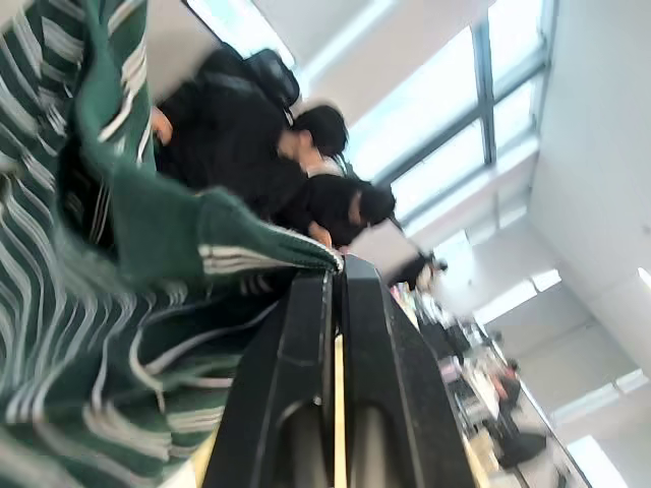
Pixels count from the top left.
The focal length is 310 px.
From the lens, point 278,354 is about 6 cm away.
In the depth comparison of point 417,357 and point 6,262, the closer one is point 417,357.
Point 277,244 sits 8 cm from the camera.
Along the camera's viewing axis, point 280,327 is 6 cm out.
A string stretched from point 278,354 to point 277,244 would measure 3 cm.
The image puts point 290,300 at a depth of 7 cm.
